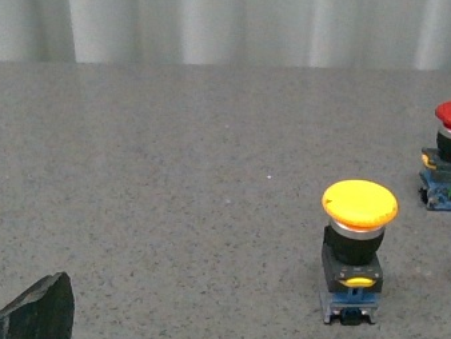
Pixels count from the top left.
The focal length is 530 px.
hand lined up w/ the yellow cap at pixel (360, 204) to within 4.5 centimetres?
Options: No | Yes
No
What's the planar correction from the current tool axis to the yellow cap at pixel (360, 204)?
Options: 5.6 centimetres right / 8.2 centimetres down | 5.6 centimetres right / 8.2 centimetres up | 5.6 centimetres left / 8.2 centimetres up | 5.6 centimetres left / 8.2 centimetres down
5.6 centimetres right / 8.2 centimetres down
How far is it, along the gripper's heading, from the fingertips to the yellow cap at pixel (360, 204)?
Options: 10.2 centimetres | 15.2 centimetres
15.2 centimetres
